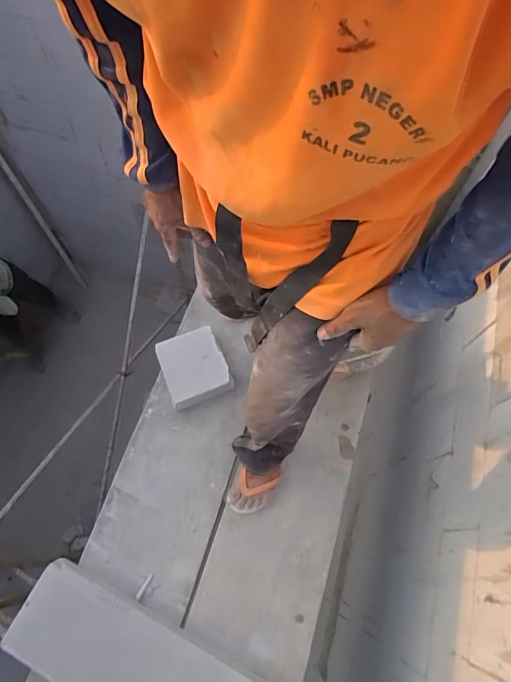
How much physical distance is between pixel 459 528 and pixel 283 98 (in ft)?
4.10

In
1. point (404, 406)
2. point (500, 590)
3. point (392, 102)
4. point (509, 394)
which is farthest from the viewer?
point (404, 406)

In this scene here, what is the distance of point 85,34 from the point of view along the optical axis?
0.41 meters

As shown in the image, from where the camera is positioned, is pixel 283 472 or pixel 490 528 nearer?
pixel 490 528

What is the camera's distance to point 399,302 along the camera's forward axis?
1.453 ft

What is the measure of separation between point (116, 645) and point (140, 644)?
2.26 inches

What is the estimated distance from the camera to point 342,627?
2133 mm

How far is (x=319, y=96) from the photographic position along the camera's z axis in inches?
8.49

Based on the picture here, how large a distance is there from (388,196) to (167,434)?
1.04 meters

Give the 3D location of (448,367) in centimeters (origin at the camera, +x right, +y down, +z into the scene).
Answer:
(72.1, 10.7, 157.5)

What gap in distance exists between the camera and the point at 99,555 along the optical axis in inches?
42.54

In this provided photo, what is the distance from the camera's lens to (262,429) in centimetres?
75.4

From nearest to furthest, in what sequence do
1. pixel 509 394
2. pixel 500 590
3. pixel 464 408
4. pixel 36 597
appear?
pixel 500 590 < pixel 36 597 < pixel 509 394 < pixel 464 408

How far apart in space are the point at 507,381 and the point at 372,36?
1.16 m

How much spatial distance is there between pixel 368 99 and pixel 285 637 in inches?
47.09

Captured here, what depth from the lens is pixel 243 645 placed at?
1.01m

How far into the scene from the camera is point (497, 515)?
98.1 cm

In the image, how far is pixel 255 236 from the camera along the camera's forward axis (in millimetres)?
464

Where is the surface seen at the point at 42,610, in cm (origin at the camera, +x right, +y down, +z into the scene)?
(-51.1, 65.2, 96.1)

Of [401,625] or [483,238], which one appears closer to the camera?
[483,238]

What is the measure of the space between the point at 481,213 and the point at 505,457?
866 mm

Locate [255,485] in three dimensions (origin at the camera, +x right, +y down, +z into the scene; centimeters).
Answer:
(-0.1, 40.6, 113.4)

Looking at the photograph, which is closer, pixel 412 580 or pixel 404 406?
pixel 412 580
